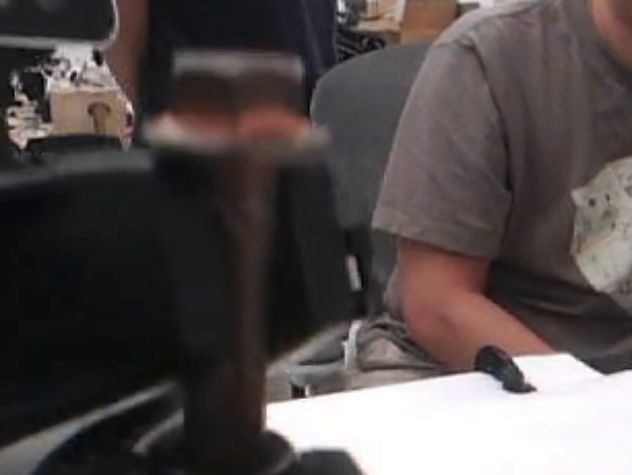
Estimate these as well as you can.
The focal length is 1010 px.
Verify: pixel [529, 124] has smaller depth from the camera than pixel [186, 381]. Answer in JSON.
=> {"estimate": false}
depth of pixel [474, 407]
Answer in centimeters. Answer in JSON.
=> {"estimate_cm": 79.3}
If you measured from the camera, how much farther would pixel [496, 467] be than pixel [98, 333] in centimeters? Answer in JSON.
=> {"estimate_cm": 56.4}
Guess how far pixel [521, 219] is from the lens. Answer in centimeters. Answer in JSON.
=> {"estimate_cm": 96.0}
